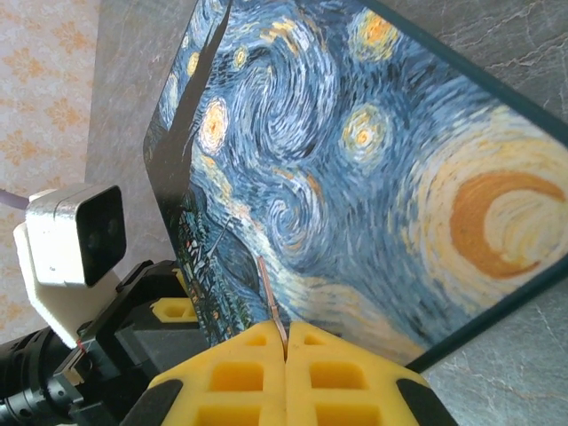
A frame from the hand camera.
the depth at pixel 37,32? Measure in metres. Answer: ~0.596 metres
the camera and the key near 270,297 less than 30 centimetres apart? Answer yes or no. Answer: Yes
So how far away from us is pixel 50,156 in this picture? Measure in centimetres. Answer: ~62.1 centimetres
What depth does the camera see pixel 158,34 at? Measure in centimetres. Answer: ~39.4 centimetres
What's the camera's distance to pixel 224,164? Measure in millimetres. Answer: ~134 millimetres
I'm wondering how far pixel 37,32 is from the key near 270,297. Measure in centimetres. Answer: ~72.9 centimetres
